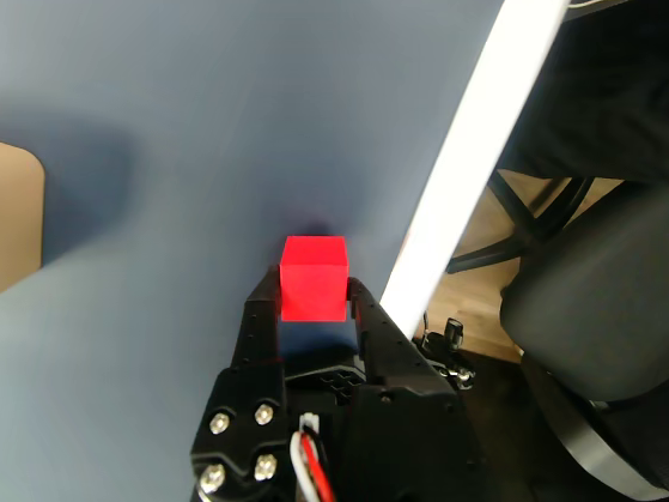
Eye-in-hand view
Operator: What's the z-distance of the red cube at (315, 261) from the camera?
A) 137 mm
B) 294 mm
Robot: A
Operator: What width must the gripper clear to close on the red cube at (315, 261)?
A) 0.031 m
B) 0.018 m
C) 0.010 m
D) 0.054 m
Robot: A
